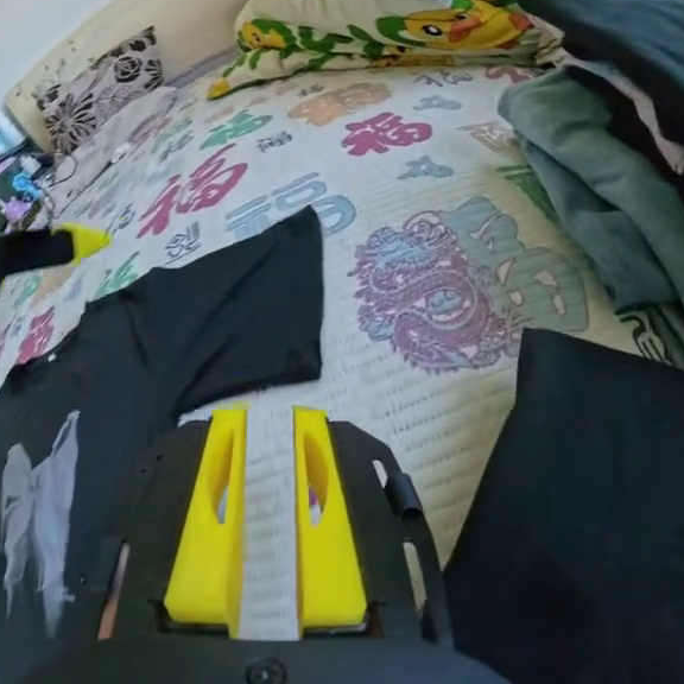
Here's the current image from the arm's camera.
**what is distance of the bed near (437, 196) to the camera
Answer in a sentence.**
The estimated depth of the bed near (437, 196) from the camera is 0.38 metres.

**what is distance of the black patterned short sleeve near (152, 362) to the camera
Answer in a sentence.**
The estimated depth of the black patterned short sleeve near (152, 362) from the camera is 0.34 metres.

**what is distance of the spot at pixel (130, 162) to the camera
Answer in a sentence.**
The estimated depth of the spot at pixel (130, 162) from the camera is 0.94 metres.

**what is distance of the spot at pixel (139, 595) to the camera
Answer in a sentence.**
The estimated depth of the spot at pixel (139, 595) from the camera is 0.04 metres.

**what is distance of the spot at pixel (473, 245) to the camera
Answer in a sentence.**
The estimated depth of the spot at pixel (473, 245) from the camera is 0.33 metres.

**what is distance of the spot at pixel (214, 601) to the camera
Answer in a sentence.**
The estimated depth of the spot at pixel (214, 601) from the camera is 0.05 metres.

